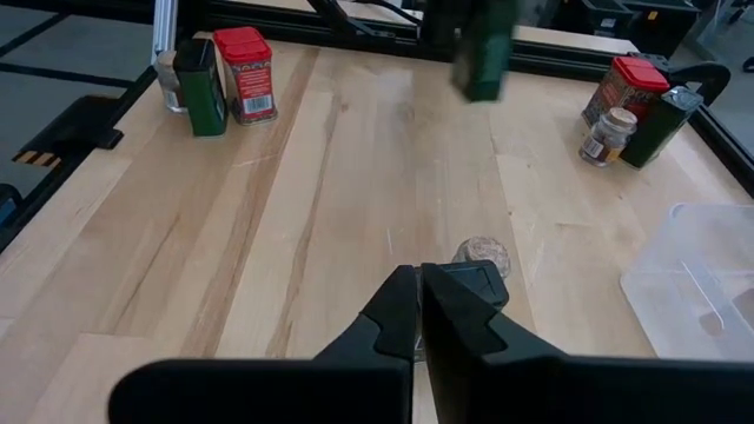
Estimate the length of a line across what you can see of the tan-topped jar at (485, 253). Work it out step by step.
Physical size ≈ 3.7 cm
Opposite edges: (459, 245), (510, 261)
Apparent size = √((510 - 459)² + (261 - 245)²) = 53 px
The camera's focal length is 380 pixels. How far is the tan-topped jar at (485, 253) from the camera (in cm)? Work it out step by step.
Depth = focal length × physical size / apparent size = 380 × 3.7 / 53 = 26.5 cm
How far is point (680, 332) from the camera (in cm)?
28.7
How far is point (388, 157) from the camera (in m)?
0.420
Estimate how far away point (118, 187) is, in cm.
34.8
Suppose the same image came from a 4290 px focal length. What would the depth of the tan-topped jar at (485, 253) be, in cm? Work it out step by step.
Depth = focal length × physical size / apparent size = 4290 × 3.7 / 53 = 299.5 cm
